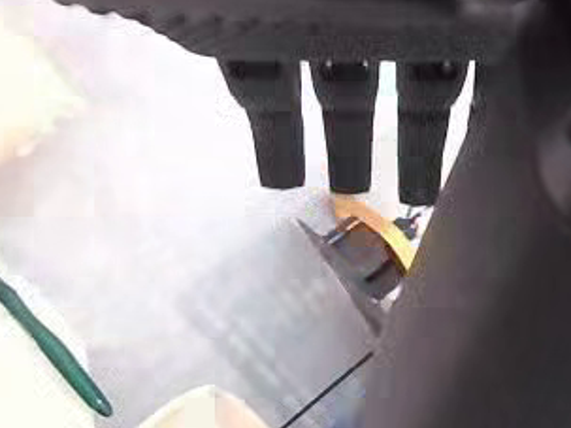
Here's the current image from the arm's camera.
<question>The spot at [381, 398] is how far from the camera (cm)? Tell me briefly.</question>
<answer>In camera coordinates, the spot at [381, 398] has a depth of 7.9 cm.</answer>
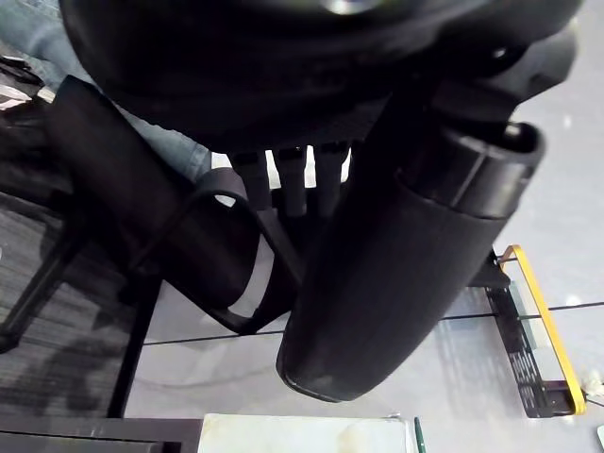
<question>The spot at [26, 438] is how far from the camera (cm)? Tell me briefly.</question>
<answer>In camera coordinates, the spot at [26, 438] has a depth of 23.5 cm.</answer>
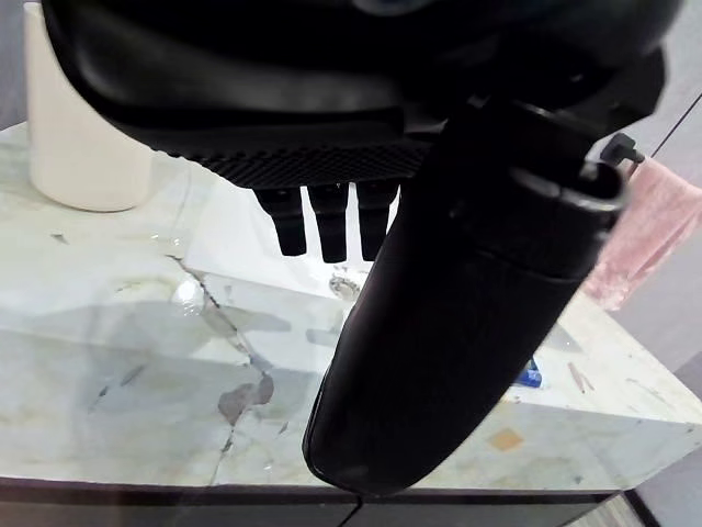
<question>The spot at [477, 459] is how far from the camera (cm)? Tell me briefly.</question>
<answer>In camera coordinates, the spot at [477, 459] has a depth of 31.5 cm.</answer>
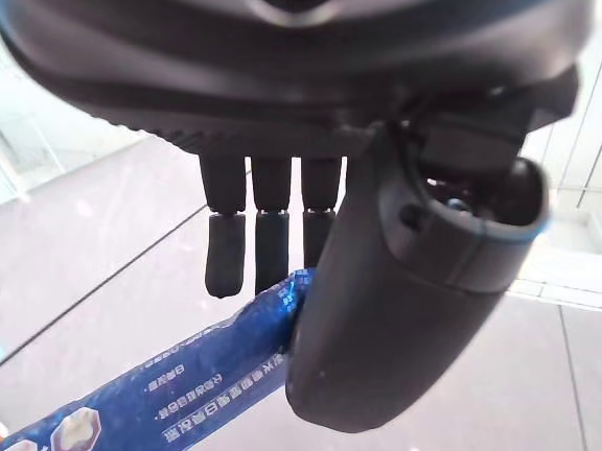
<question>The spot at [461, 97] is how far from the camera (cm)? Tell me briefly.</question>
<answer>In camera coordinates, the spot at [461, 97] has a depth of 4.6 cm.</answer>
